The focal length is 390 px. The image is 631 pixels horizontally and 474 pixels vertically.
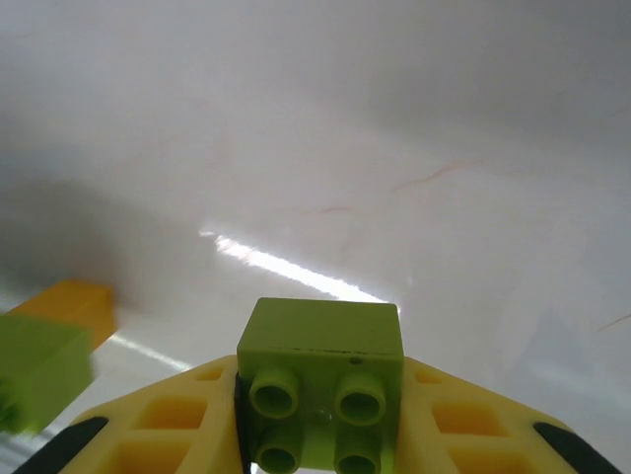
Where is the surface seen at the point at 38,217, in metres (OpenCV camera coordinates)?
(-0.158, -0.011, 0.221)

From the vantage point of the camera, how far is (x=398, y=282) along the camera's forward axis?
0.620 feet

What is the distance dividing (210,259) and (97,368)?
0.409 ft

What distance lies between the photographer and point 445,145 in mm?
164

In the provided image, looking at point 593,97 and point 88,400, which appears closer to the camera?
point 593,97

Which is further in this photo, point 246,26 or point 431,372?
point 246,26

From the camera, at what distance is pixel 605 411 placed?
7.45 inches

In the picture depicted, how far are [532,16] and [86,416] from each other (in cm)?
18.1

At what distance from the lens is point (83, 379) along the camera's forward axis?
0.20m

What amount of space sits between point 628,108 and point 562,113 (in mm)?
22

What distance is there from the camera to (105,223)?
21.3cm

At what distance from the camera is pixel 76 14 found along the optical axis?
17.7 centimetres

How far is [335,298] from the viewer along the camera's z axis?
199mm

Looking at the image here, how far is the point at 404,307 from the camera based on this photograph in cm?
19.3

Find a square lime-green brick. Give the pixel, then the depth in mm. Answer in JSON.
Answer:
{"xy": [320, 341], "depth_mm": 74}

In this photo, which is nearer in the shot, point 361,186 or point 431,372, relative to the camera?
point 431,372

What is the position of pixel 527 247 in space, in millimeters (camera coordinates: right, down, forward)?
(95, 5, 171)

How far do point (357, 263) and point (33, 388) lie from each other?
0.16 m
